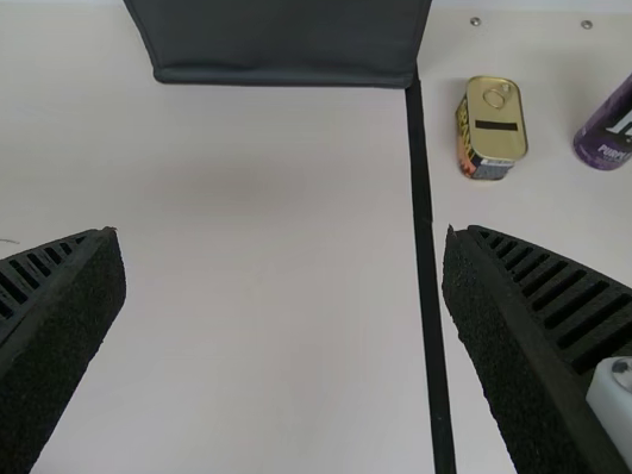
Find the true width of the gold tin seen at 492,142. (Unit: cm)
Approx. 6 centimetres.
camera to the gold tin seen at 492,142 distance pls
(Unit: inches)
Approx. 18 inches.
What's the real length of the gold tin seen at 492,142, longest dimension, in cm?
Approx. 11 centimetres.
